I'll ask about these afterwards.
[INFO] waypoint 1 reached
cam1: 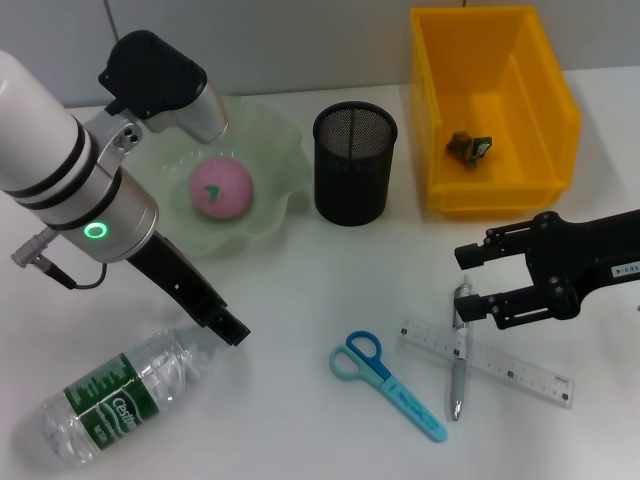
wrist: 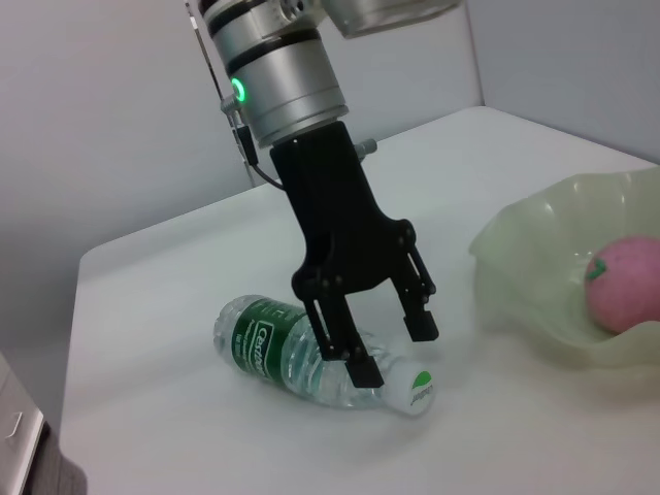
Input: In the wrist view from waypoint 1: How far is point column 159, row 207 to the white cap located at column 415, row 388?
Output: 57.4 cm
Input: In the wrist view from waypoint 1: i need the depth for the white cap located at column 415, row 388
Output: 38.1 cm
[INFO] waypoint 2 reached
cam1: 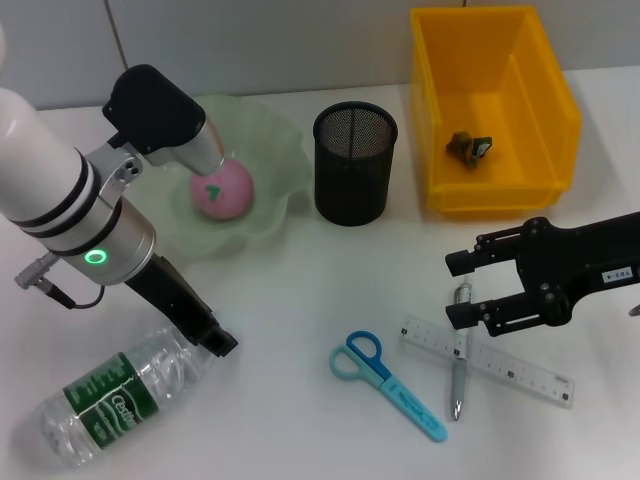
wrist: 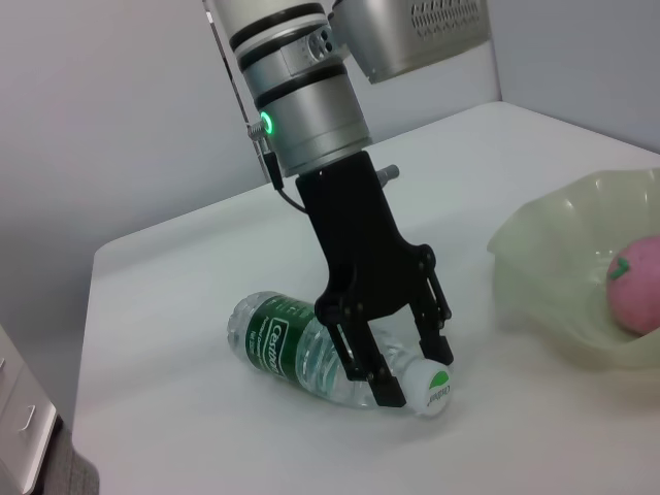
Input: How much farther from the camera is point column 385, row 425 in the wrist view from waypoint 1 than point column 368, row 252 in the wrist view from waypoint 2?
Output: 6.3 cm
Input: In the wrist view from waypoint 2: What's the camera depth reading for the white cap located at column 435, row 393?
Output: 37.8 cm
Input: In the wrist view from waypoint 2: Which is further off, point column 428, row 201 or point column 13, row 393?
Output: point column 13, row 393
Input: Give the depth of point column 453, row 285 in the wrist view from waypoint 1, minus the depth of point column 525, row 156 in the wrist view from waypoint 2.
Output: -18.2 cm
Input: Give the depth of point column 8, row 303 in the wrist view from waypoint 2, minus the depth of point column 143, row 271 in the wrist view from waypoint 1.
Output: 12.7 cm
